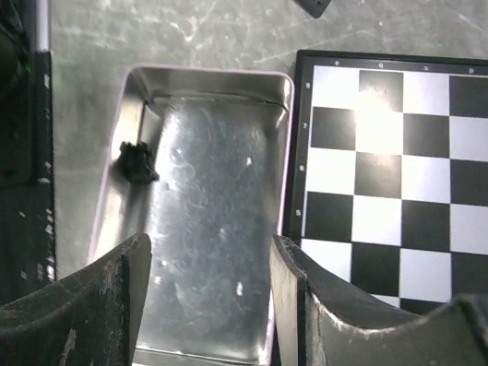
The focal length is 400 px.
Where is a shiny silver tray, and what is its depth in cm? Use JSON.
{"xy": [208, 116], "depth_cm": 31.0}
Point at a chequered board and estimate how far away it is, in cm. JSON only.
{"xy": [449, 205], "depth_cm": 26.5}
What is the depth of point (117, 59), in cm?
33.2
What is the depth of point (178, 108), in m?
0.315
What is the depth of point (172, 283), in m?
0.284
